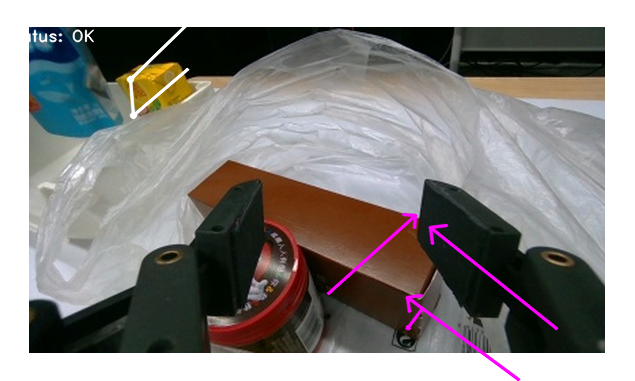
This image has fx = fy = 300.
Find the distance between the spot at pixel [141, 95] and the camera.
331 millimeters
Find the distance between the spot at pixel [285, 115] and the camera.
276 millimeters
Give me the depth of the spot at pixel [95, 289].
212 millimeters
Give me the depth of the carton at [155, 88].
314 millimeters
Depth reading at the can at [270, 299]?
133 millimeters
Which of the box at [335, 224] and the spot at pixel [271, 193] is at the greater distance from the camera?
the spot at pixel [271, 193]
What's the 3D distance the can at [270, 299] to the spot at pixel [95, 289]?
162 millimeters
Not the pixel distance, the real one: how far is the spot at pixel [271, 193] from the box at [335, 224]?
58 millimeters
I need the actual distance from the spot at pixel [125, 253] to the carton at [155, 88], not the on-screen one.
183 millimeters
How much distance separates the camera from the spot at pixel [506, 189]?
145 millimeters
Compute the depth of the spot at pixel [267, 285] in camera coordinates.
138 millimeters
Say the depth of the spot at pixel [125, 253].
223 millimeters
